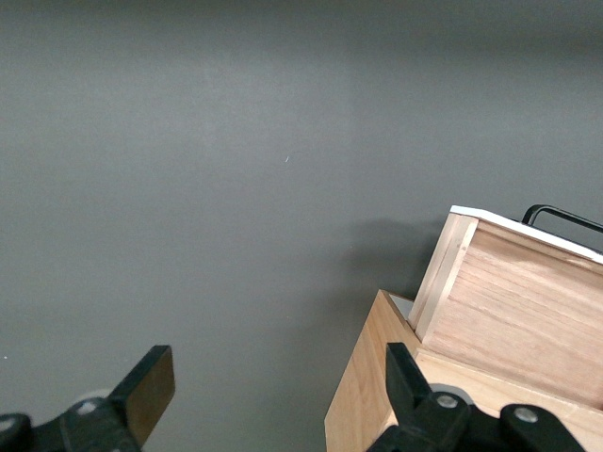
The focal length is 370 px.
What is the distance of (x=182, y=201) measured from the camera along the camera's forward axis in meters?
0.573

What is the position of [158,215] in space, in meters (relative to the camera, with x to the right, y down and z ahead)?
(-0.231, -0.024, 0.577)

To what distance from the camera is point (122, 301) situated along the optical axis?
603 millimetres

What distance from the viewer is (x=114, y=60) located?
1.758ft

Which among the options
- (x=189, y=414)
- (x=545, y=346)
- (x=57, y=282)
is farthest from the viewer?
(x=189, y=414)

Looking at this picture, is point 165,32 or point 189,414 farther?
point 189,414

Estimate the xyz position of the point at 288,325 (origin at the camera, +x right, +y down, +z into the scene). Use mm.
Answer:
(-26, 159, 609)

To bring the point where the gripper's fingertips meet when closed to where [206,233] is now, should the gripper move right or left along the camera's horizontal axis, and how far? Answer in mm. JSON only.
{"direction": "left", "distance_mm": 145}

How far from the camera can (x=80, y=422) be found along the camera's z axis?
99mm

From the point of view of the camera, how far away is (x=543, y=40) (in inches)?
20.83

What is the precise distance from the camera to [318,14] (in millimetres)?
524

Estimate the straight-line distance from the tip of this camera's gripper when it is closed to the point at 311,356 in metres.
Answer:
0.480

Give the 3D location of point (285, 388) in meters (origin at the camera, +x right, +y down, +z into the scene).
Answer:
(-0.034, 0.275, 0.630)

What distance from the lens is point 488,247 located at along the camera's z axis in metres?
0.452

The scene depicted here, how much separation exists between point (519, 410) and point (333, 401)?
1.906 feet

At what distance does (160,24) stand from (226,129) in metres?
0.176

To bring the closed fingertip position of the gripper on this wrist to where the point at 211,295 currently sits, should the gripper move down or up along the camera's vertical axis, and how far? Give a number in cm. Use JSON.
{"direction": "down", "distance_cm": 4.5}

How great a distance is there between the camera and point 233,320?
0.608m

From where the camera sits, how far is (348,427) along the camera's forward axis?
1.669 ft

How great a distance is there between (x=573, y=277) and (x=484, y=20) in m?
0.379

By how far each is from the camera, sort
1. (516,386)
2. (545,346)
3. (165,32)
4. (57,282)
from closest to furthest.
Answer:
(516,386) → (545,346) → (165,32) → (57,282)

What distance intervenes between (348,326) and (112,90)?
52.1 centimetres

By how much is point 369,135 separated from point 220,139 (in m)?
0.228

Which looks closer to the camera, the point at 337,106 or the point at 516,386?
the point at 516,386

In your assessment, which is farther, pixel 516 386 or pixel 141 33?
pixel 141 33

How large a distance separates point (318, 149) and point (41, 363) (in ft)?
1.956

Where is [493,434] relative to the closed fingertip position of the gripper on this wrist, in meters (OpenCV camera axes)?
(0.062, -0.007, -0.066)
